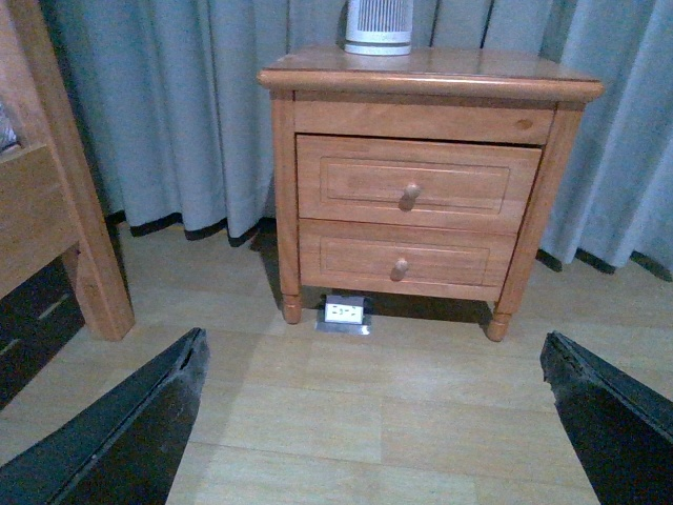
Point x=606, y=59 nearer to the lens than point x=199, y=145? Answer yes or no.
Yes.
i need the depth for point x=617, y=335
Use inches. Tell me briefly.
It's about 34.0 inches away.
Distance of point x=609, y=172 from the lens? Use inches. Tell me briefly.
Maybe 35.7 inches.
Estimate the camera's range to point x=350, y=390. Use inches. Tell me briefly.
Approximately 28.8 inches.
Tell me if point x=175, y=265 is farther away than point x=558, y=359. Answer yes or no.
Yes.
